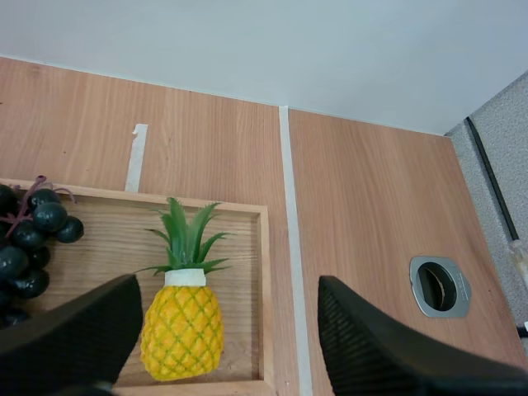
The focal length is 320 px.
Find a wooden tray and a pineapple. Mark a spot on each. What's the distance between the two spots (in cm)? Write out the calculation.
Wooden tray: at (116, 247), depth ≈ 27.5 cm
Pineapple: at (182, 334), depth ≈ 21.1 cm
Difference across the image ≈ 8.8 cm
Depth difference = 27.5 - 21.1 = 6.4 cm
Straight-line distance = √(difference across the image² + depth difference²) = √(8.8² + 6.4²) = 10.9 cm
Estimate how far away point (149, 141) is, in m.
0.34
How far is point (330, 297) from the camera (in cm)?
9.9
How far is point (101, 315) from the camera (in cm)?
8.9
